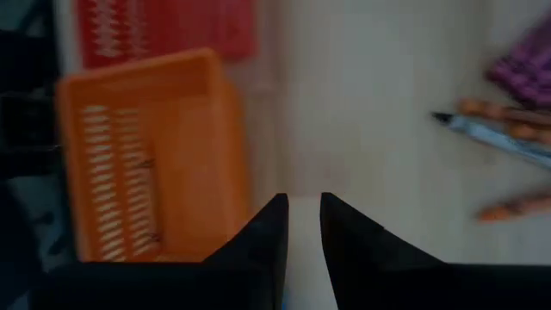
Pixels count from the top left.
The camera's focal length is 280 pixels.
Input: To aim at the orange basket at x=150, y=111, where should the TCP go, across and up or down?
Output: 0.112 meters left / 0.011 meters up
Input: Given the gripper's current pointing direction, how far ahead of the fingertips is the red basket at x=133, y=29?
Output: 0.130 meters
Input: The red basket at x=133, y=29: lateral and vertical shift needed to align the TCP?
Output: 0.117 meters left / 0.071 meters up
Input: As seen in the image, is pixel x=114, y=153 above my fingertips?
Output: yes
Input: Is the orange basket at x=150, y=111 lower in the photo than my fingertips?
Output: no
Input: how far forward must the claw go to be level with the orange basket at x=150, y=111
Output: 0.126 meters
